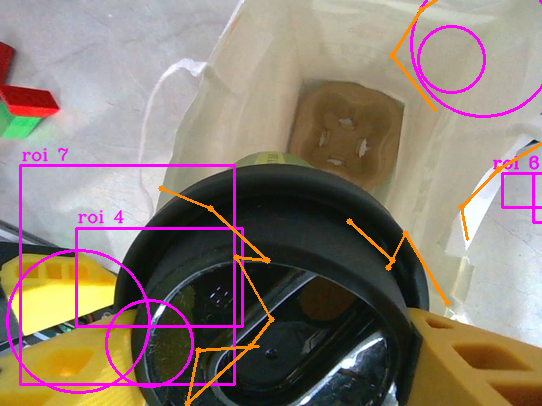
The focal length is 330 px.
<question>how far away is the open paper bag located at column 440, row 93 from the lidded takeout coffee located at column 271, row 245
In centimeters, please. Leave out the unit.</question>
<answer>21.4</answer>
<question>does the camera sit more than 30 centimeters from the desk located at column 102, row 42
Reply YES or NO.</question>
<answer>YES</answer>
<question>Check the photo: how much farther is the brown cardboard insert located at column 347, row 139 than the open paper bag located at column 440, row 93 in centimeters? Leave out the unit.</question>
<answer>14.5</answer>
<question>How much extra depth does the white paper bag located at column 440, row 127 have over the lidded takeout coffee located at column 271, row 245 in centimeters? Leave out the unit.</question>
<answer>13.6</answer>
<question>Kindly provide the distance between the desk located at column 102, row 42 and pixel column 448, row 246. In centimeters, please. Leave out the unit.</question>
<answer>47.5</answer>
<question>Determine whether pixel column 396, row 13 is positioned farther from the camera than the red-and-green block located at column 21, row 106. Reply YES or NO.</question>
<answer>NO</answer>
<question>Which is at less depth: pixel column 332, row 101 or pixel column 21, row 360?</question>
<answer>pixel column 21, row 360</answer>
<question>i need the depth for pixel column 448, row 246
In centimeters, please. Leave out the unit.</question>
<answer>15.8</answer>
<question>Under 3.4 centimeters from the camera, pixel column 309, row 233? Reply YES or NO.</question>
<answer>NO</answer>
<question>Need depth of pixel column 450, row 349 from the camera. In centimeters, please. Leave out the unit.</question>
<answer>6.7</answer>
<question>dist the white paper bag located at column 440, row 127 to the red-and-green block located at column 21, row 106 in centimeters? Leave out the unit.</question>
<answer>46.3</answer>
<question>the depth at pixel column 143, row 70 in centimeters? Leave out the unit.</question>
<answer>42.8</answer>
